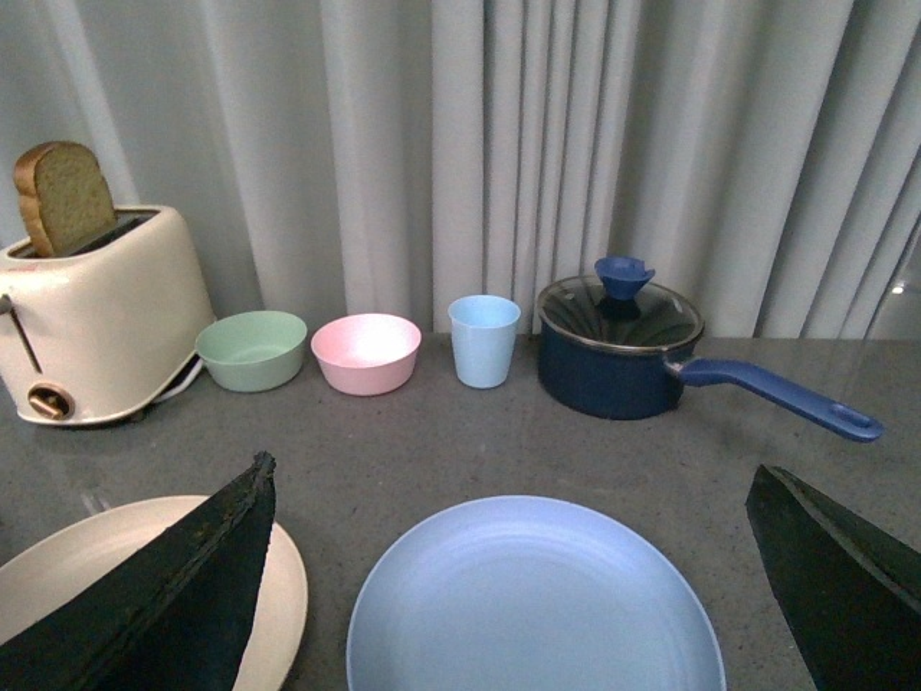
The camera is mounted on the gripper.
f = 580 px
- If the camera pans steadily, which direction, right or left, keeps the long handle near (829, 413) in view the longest?
= right
- If this photo were printed and then turned round through a full circle, which side would the long handle be on, left or right?
= right
